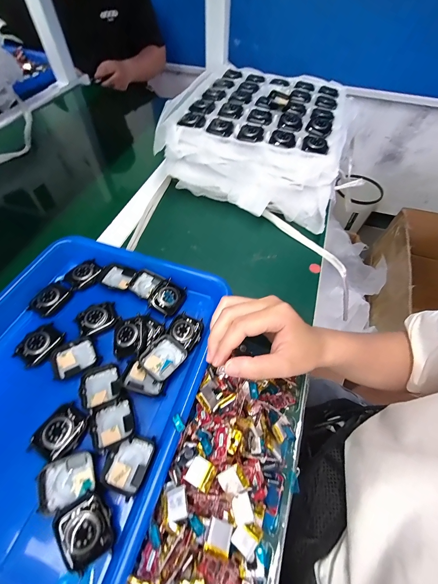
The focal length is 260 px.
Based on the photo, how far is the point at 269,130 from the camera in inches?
16.09

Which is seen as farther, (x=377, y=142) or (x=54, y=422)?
(x=377, y=142)

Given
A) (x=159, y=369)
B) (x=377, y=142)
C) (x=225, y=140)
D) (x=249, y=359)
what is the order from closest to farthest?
(x=249, y=359), (x=159, y=369), (x=225, y=140), (x=377, y=142)

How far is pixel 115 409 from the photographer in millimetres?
252

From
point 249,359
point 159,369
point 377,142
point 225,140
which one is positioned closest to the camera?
point 249,359

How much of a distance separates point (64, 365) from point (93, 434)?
3.16 inches

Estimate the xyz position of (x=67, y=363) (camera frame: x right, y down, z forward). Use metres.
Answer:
(-0.157, 0.074, 0.272)

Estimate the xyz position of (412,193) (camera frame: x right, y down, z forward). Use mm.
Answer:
(806, -410, 1099)

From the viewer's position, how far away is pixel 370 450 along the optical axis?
26.0cm

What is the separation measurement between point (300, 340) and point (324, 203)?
259mm

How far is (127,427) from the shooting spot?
0.237 m

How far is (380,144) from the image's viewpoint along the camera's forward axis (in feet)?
3.234

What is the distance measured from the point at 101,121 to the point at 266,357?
995 millimetres

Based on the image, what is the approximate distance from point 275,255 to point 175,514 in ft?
1.058

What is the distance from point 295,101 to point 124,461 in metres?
0.567

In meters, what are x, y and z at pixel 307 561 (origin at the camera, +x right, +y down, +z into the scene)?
(0.106, 0.323, 0.316)

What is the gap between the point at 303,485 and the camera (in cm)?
32.1

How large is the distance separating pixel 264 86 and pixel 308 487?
657 millimetres

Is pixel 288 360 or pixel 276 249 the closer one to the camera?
pixel 288 360

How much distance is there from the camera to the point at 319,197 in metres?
0.403

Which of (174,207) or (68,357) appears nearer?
(68,357)

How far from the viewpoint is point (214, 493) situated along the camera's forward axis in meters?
0.206

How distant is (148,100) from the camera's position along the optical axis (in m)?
1.068
